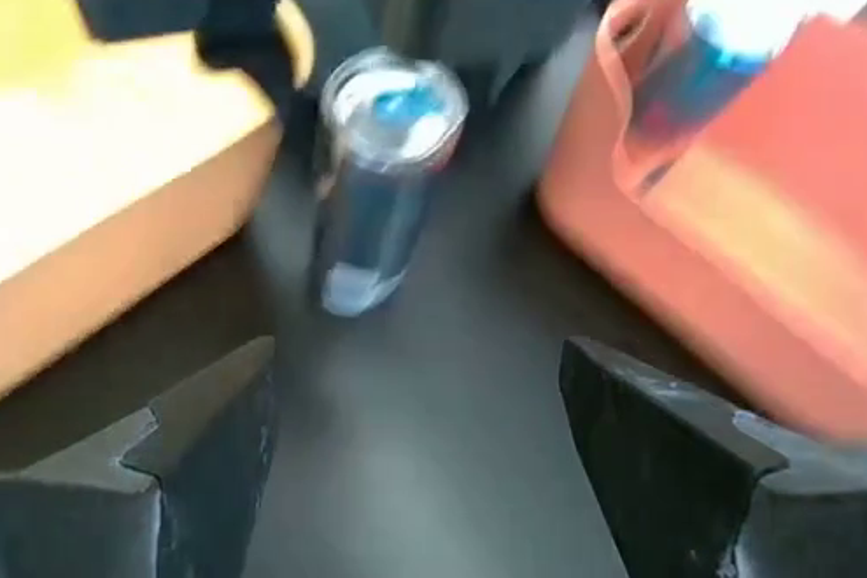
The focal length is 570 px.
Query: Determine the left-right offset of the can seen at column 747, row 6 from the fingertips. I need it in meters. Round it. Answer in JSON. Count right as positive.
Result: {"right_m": 0.18}
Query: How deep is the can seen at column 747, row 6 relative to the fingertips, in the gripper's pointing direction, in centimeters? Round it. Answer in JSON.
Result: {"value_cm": 22}
